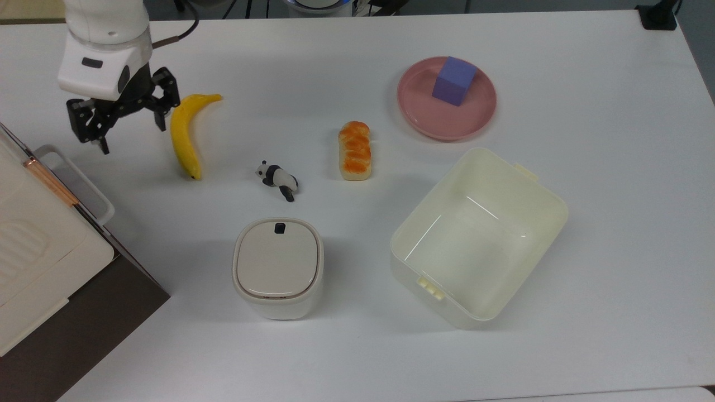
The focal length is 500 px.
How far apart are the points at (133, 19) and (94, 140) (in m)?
0.227
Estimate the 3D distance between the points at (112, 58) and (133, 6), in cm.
6.3
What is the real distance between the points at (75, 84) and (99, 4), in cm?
9.2
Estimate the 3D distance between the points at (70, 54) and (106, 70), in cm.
4.2
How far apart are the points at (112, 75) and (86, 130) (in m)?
0.147
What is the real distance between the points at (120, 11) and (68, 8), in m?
0.055
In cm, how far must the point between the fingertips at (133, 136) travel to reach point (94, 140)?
6.0
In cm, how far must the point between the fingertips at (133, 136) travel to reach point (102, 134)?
6.4
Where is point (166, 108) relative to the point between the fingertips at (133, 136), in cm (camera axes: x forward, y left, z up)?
-1.7, -5.6, 3.9
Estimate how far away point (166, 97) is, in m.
0.738
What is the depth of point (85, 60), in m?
0.551
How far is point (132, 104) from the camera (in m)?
0.684
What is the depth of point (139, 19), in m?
0.560
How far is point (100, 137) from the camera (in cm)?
68.7
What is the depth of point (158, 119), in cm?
75.7
